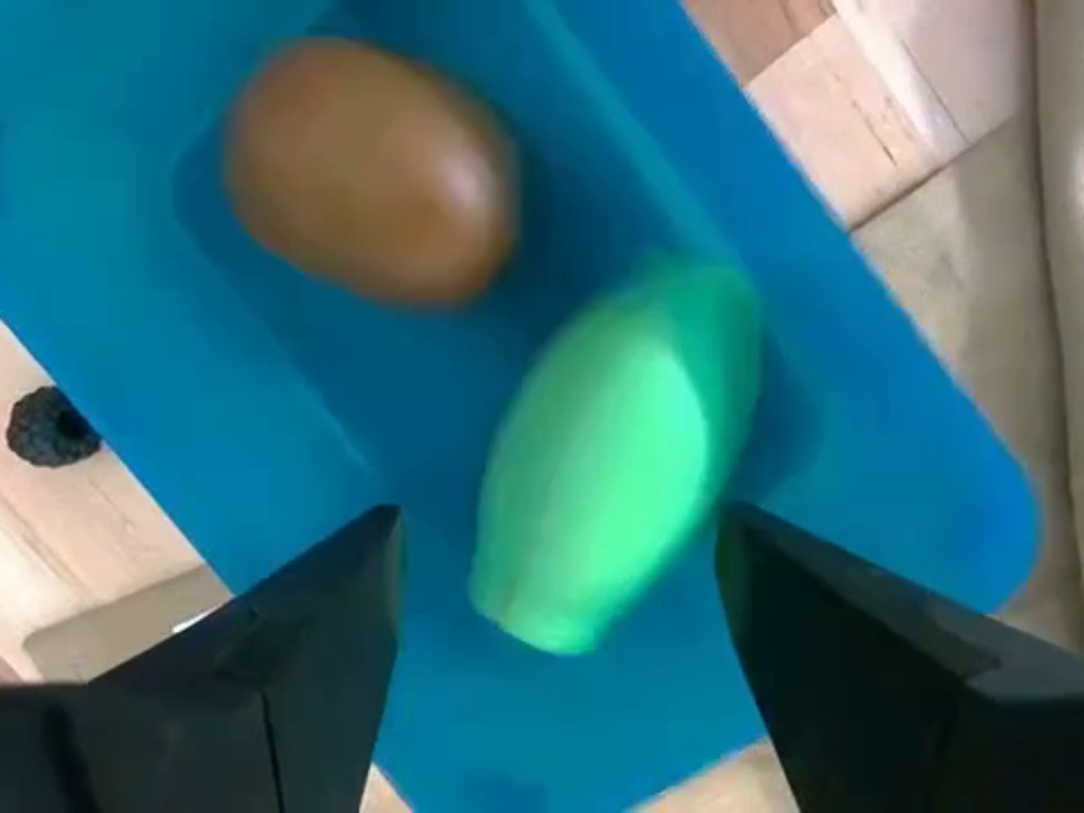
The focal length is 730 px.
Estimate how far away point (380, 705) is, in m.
0.092
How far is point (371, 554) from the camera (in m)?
0.087
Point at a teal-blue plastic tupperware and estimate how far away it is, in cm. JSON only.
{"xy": [292, 403], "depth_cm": 19.5}
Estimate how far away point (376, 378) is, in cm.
19.8
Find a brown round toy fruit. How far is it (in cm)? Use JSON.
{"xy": [366, 161], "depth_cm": 13.6}
